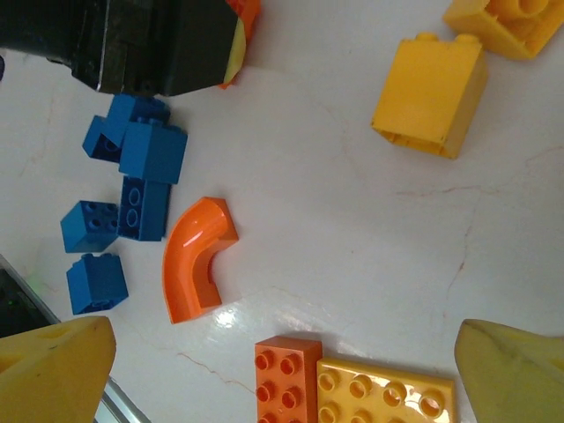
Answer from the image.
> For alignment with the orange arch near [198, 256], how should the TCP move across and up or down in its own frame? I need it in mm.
Left by 55 millimetres, then down by 54 millimetres
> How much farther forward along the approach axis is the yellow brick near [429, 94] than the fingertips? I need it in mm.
73 millimetres
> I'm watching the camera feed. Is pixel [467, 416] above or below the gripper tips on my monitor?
Below
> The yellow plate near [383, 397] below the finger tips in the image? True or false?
True
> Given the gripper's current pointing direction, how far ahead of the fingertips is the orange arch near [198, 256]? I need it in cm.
12 centimetres
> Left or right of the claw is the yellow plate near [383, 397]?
Right
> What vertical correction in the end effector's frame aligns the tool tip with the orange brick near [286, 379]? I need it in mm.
Down by 84 millimetres
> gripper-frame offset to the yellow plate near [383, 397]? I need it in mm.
Right by 45 millimetres, then down by 71 millimetres, then forward by 32 millimetres
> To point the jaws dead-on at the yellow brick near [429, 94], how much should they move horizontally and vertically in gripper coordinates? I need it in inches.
Right by 2 inches, then up by 2 inches
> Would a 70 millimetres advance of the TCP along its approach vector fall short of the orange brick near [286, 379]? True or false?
False
